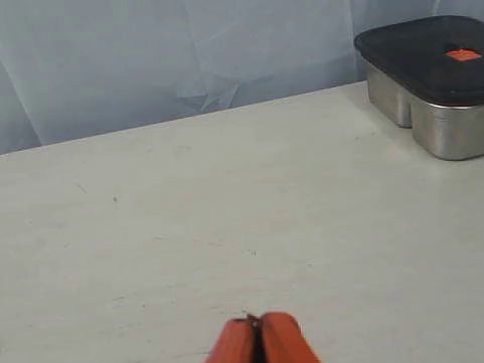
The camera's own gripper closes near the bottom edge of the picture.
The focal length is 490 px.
Along its own axes, the gripper should go toward the black lid by 7.3 in right and 1.4 in up.
In the pointing direction, the distance still to close between the jaws and the black lid is 14.2 in.
